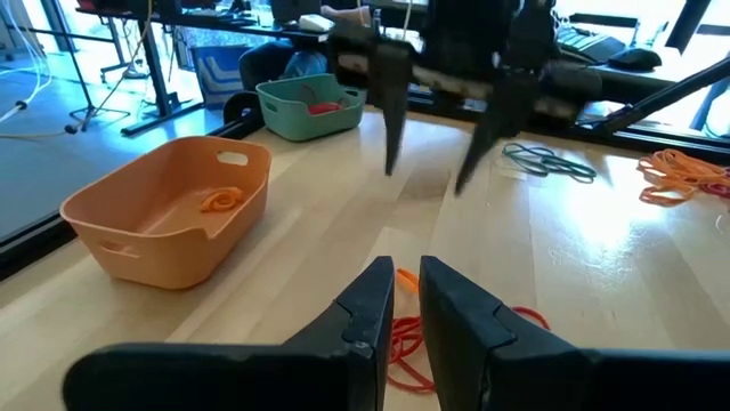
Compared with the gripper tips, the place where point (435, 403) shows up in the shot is lower.
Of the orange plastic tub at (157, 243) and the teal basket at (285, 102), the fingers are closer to the orange plastic tub.
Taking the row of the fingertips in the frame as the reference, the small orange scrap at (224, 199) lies above it.
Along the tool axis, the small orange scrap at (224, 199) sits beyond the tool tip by 9.5 in.
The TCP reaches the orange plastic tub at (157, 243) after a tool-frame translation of 5.7 in left, 1.8 in down and 4.5 in forward.
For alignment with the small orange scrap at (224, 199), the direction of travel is left.
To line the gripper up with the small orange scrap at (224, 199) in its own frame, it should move 5.9 in left and 2.3 in down.
